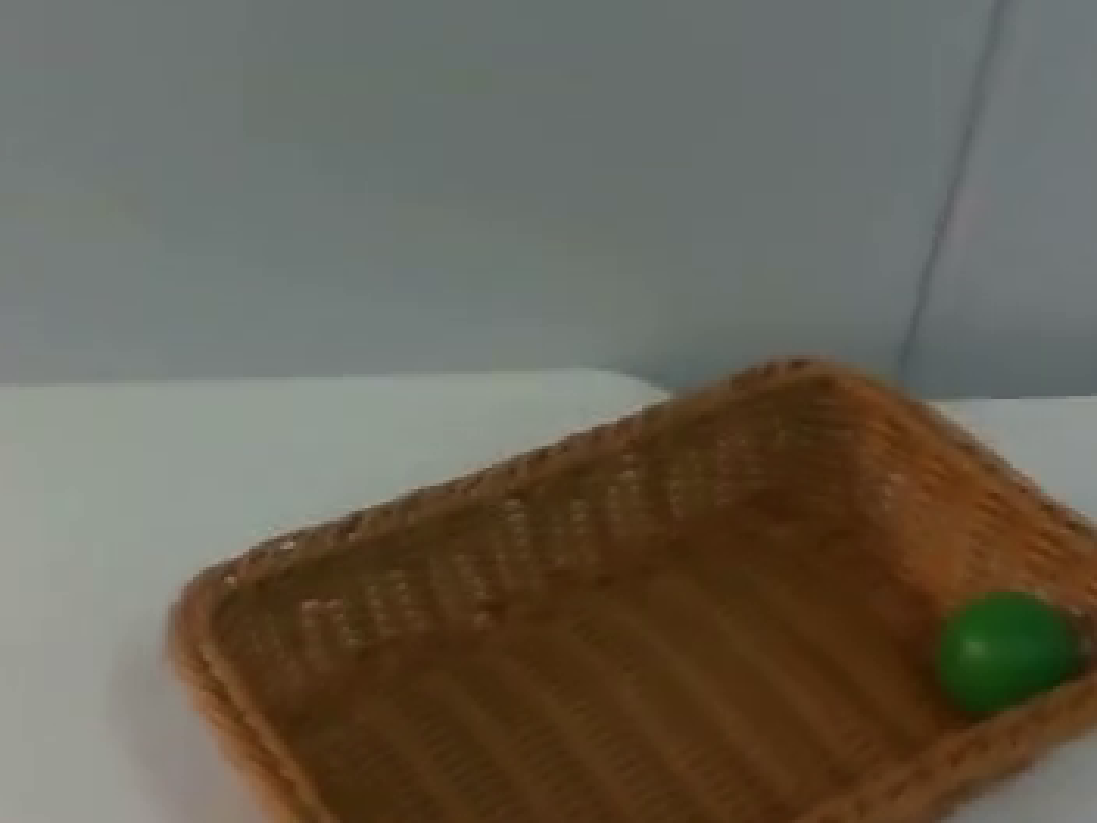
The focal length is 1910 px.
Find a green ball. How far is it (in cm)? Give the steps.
Pixel: (1011, 643)
Edges: (939, 678), (1066, 619)
Apparent size = √((1066 - 939)² + (678 - 619)²) = 140 px
True size ≈ 4.6 cm
Distance from the camera = focal length · true size / apparent size = 1910 · 4.6 / 140 = 62.8 cm
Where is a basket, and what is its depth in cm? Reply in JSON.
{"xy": [612, 690], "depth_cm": 68.0}
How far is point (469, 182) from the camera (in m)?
0.78
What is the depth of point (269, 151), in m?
0.76
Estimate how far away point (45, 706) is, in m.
0.68
